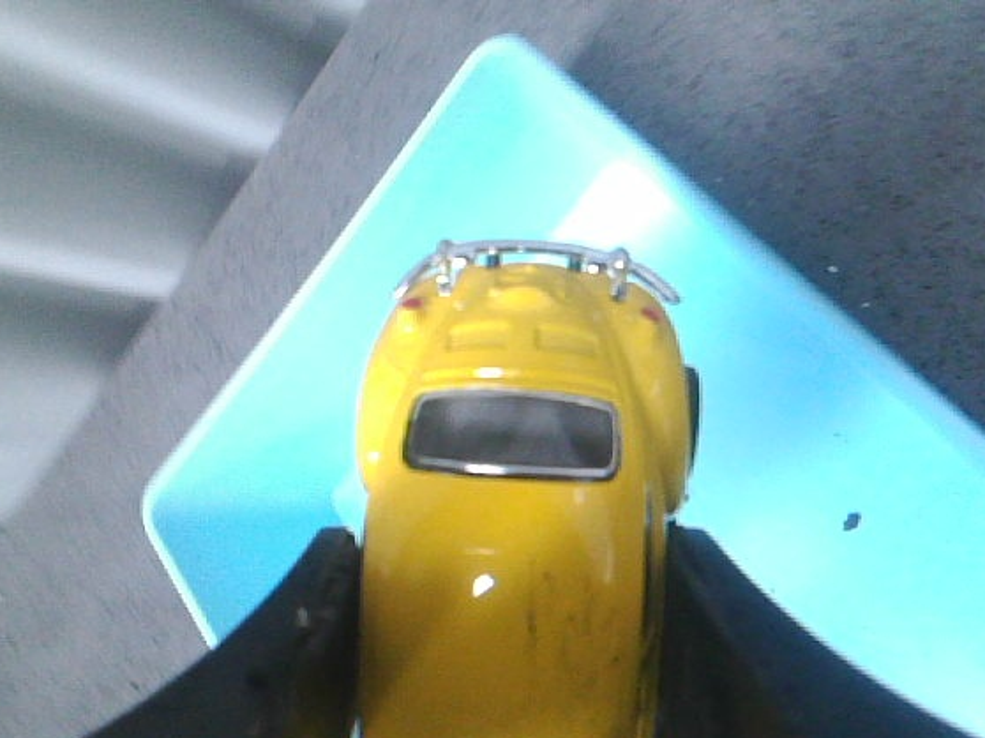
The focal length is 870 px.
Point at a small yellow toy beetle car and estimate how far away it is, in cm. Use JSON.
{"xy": [530, 398], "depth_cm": 10.4}
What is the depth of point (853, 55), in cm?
32.8
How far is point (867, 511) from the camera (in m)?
0.306
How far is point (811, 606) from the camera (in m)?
0.312
